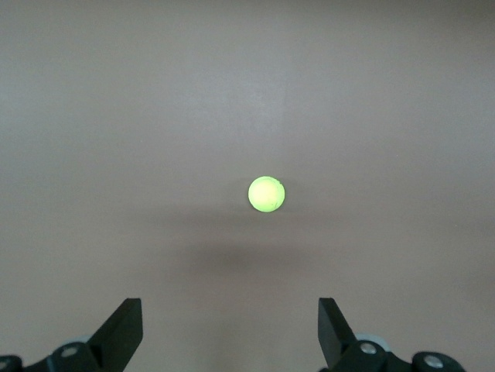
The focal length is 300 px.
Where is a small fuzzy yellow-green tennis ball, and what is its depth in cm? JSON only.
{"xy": [267, 191], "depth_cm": 53.0}
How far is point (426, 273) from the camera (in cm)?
59.6
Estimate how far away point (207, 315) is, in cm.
60.9
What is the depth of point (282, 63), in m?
0.542
